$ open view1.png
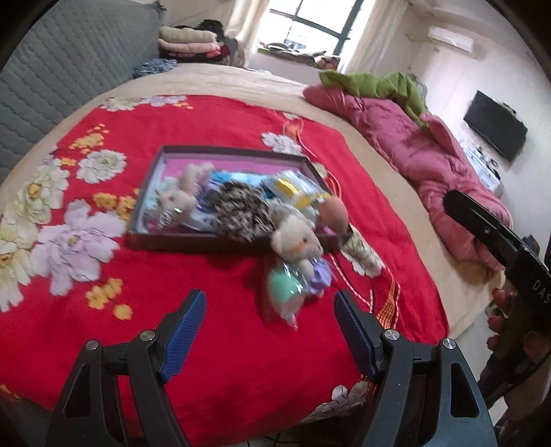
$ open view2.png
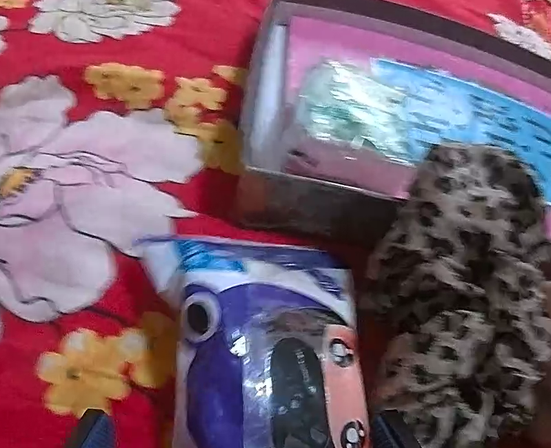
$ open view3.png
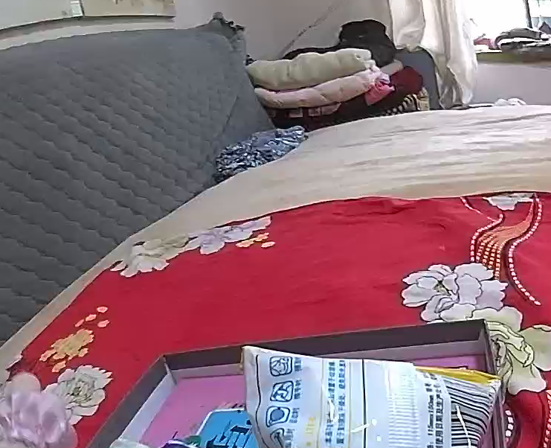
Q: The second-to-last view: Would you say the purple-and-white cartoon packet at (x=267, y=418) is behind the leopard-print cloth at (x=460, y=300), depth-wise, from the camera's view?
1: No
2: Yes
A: 1
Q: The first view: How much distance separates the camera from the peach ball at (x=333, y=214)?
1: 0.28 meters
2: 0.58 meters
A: 1
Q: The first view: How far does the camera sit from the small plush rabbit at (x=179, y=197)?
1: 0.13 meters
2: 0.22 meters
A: 2
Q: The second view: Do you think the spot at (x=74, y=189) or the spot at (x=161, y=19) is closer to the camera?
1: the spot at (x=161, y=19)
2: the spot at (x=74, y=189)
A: 2
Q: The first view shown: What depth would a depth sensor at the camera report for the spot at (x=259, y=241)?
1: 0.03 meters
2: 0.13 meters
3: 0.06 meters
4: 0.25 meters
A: 4
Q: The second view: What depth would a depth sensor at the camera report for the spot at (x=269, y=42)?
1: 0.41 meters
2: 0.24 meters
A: 2
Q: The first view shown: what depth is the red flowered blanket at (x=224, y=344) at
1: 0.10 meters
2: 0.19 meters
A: 2
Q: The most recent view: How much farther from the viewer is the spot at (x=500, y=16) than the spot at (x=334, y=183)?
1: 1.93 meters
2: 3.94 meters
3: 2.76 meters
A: 1
